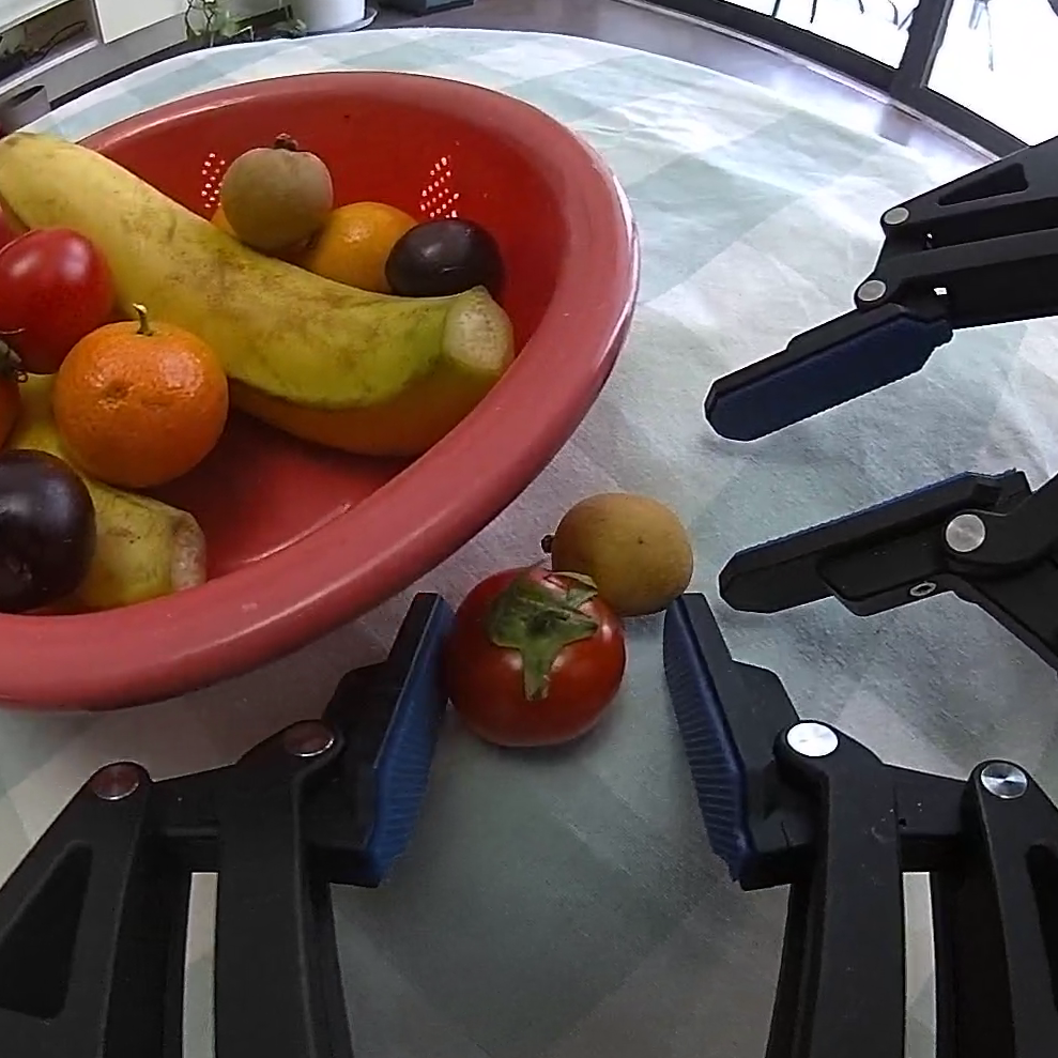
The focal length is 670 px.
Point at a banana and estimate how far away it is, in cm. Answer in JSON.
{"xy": [301, 337], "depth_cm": 13.7}
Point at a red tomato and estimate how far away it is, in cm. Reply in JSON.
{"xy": [533, 665], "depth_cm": 10.1}
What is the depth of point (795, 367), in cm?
14.2
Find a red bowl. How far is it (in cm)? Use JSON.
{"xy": [265, 520], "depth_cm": 14.1}
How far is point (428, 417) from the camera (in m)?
0.130
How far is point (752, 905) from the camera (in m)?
0.099
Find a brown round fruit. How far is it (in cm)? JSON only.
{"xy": [628, 545], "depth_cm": 12.2}
